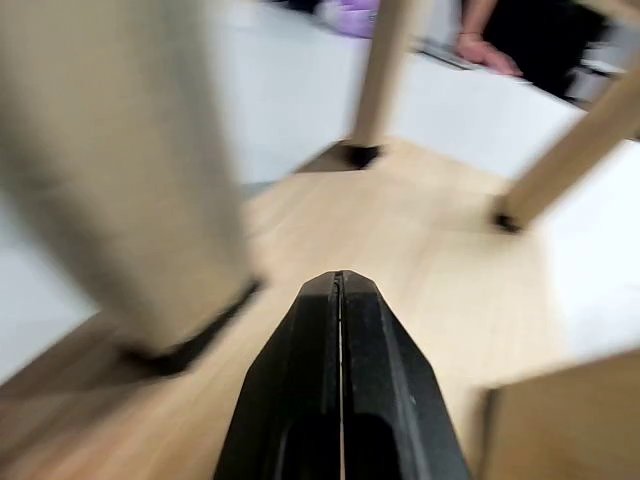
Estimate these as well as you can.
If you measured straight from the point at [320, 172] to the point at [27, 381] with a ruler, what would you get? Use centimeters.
Around 16.8 centimeters, point to point.

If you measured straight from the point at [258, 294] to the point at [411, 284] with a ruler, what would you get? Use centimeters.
Around 6.7 centimeters, point to point.

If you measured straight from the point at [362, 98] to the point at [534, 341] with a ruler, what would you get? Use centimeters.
Around 17.2 centimeters, point to point.

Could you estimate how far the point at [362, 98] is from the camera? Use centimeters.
20.1 centimeters, roughly.

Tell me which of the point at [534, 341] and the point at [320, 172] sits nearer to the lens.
It's the point at [534, 341].

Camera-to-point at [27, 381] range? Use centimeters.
8.2 centimeters or so.

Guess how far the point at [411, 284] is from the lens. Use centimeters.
It's roughly 13.7 centimeters from the lens.

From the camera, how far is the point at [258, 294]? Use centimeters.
It's about 11.5 centimeters away.

